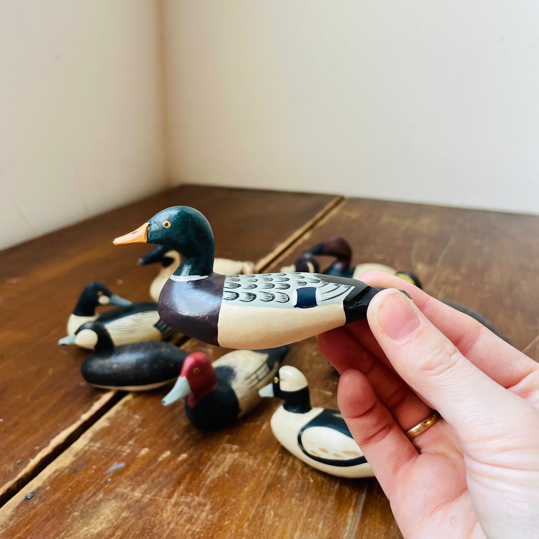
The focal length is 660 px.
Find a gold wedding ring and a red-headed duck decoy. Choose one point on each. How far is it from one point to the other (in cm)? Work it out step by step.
Gold wedding ring: at (422, 426), depth ≈ 28.8 cm
Red-headed duck decoy: at (223, 385), depth ≈ 32.1 cm
Offset in the image plane ≈ 9.0 cm
Depth offset = 32.1 - 28.8 = 3.3 cm
Total distance = √(offset in the image plane² + depth offset²) = √(9.0² + 3.3²) = 9.6 cm
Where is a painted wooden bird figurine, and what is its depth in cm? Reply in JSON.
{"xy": [243, 294], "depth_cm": 23.8}
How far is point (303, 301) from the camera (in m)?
0.236
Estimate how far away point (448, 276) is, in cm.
47.1
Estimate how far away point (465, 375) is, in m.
0.222
